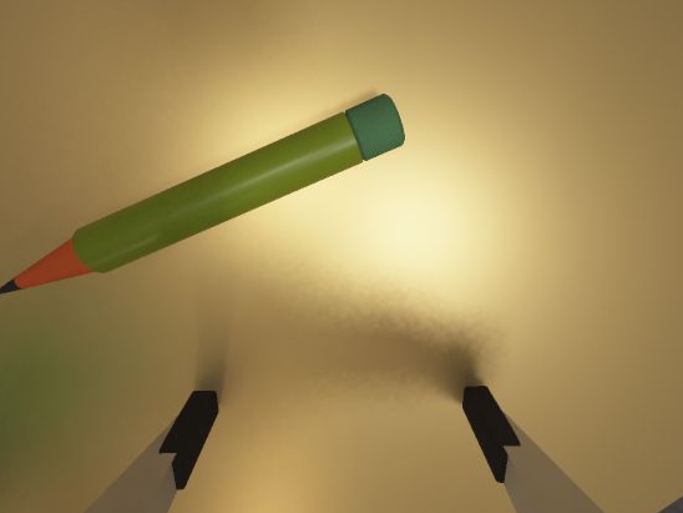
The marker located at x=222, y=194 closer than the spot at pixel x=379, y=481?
Yes.
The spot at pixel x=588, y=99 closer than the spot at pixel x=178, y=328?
Yes.
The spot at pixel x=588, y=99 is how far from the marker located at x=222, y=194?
Approximately 0.113m.
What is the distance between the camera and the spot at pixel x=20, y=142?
Approximately 0.103m.
